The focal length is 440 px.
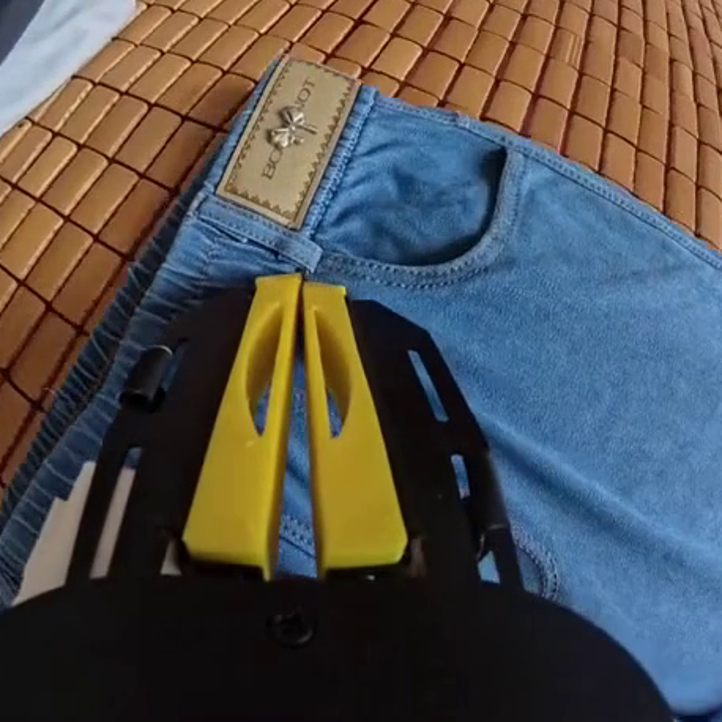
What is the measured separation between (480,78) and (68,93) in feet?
0.904

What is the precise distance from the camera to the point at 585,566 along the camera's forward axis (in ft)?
0.586

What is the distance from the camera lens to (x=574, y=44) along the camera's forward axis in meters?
0.260

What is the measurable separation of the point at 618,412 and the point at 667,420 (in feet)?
0.103

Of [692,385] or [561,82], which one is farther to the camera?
[561,82]

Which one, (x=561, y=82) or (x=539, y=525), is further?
(x=561, y=82)

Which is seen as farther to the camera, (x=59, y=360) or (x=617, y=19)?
(x=617, y=19)

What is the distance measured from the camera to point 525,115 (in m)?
0.239

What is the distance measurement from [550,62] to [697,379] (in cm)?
22.8

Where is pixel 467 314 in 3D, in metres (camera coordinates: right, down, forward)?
(0.048, -0.020, 0.195)

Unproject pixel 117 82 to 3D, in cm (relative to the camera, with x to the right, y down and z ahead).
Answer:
(-15.5, -17.4, 21.7)

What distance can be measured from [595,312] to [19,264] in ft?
0.981

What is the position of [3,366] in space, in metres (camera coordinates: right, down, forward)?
(-0.180, 0.011, 0.181)

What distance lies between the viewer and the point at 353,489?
0.074 meters

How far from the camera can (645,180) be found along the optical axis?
23.8 centimetres

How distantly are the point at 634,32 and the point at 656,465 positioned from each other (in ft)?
1.130

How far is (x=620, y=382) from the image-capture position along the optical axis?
0.644 ft

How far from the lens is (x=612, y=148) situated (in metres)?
0.240

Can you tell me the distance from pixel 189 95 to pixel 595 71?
11.26 inches

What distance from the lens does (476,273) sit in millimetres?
198

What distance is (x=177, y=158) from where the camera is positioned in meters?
0.211
